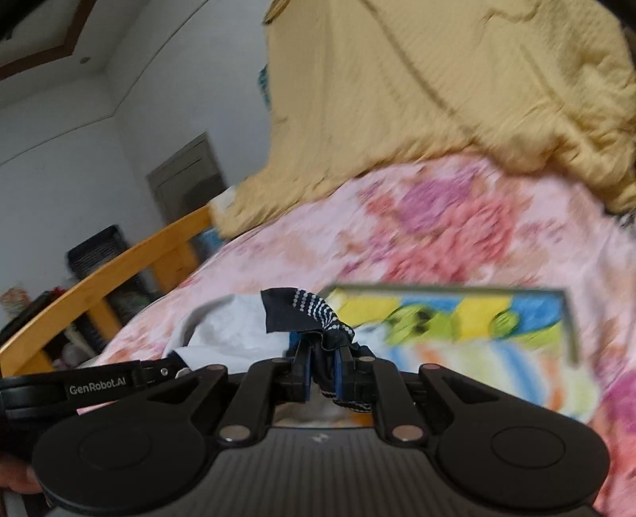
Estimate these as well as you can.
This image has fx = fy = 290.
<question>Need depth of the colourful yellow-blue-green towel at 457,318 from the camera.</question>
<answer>The camera is 33.2 centimetres from the colourful yellow-blue-green towel at 457,318.</answer>
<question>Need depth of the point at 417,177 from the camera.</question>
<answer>The camera is 54.3 centimetres from the point at 417,177.</answer>
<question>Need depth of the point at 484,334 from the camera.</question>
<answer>The camera is 29.7 centimetres from the point at 484,334.</answer>
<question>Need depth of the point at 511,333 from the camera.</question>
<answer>The camera is 28.0 centimetres from the point at 511,333.</answer>
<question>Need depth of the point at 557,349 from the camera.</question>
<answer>The camera is 22.5 centimetres from the point at 557,349.</answer>
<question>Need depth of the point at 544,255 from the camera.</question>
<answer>The camera is 33.5 centimetres from the point at 544,255.</answer>
